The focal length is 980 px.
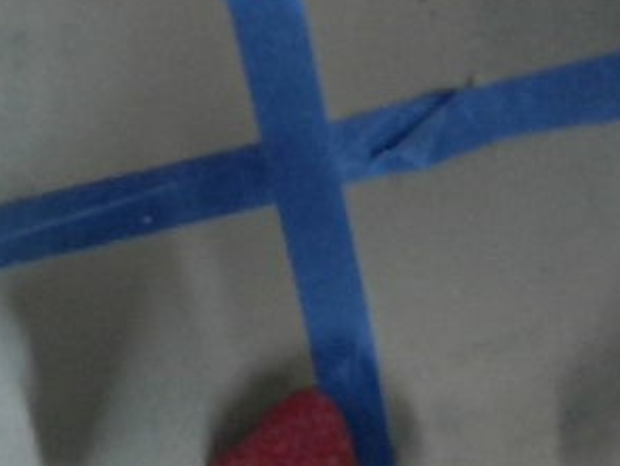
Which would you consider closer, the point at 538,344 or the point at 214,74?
the point at 214,74

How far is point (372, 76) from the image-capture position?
0.141m

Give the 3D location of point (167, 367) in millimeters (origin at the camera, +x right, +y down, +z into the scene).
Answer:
(-23, 21, 155)

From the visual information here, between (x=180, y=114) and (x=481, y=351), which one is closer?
(x=180, y=114)

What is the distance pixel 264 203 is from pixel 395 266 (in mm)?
23

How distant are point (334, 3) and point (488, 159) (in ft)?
0.108

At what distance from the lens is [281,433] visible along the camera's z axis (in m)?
0.147

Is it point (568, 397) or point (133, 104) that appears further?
point (568, 397)

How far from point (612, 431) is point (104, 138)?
9.5cm

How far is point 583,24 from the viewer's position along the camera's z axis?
5.59 inches

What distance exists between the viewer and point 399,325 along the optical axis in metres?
0.156

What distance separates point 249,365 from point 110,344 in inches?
0.88

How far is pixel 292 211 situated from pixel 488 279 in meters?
0.033

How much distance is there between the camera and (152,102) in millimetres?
138

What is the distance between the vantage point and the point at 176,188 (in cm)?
14.4

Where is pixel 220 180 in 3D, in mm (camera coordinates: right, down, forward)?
(-13, -8, 144)

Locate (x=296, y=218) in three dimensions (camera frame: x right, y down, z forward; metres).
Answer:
(-0.002, -0.002, 0.148)

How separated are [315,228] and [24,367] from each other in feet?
0.166

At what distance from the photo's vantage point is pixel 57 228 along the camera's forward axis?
144 mm

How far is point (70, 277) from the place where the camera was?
14.7 cm

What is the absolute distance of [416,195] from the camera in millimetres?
148
